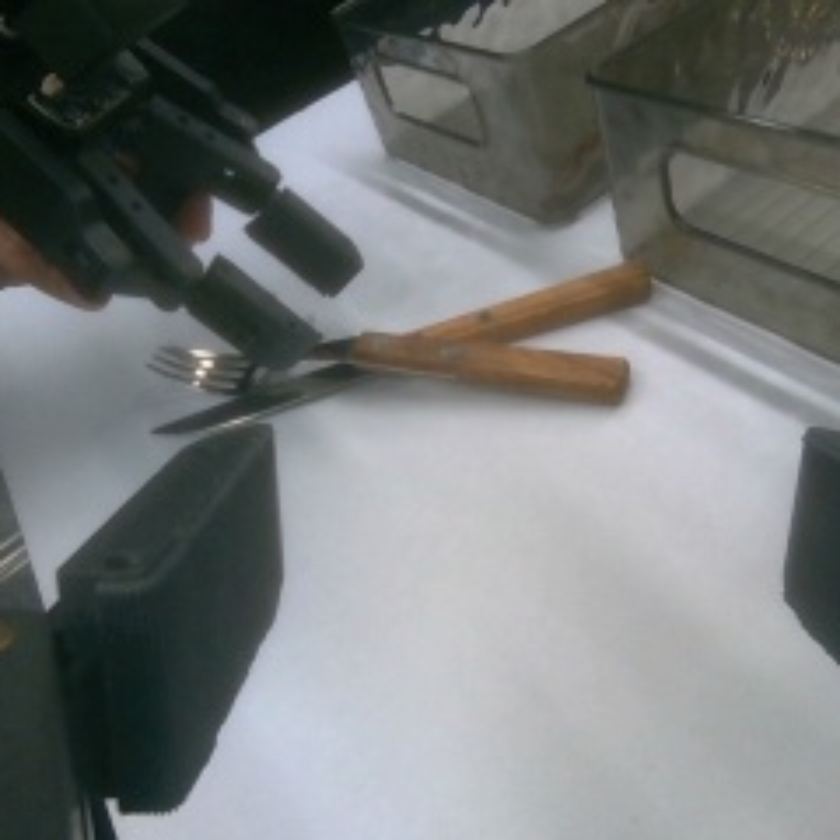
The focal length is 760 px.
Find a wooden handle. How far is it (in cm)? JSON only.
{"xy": [582, 376], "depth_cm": 24.9}
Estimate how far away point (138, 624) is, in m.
0.063
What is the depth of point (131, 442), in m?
0.309
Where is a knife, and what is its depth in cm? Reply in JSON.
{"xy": [610, 288], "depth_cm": 27.6}
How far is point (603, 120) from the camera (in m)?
0.249
